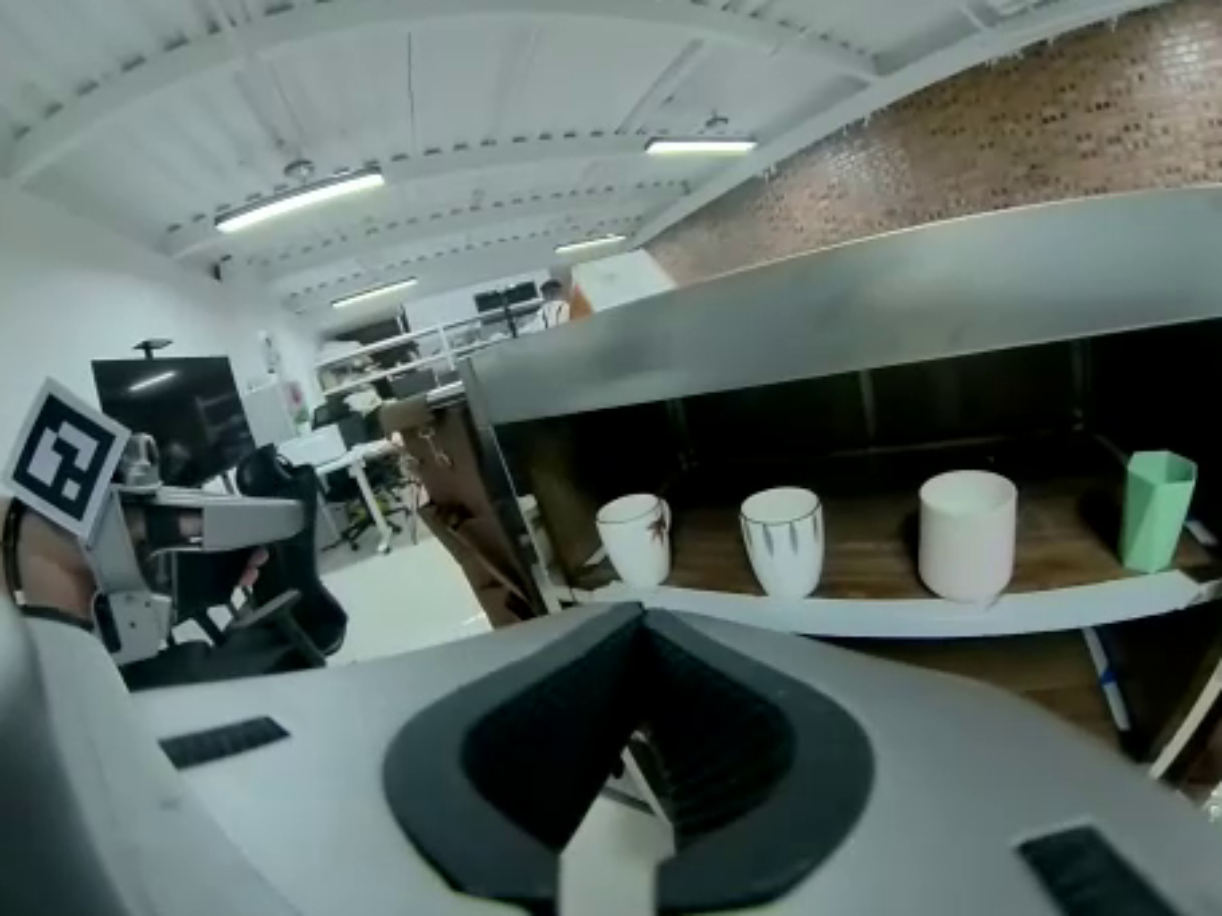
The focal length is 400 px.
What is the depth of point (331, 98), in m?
1.621
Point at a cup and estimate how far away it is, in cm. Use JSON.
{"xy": [968, 511], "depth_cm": 27.3}
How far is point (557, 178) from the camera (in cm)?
387.3
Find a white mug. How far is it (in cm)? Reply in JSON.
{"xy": [782, 525], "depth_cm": 33.9}
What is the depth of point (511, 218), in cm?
419.3
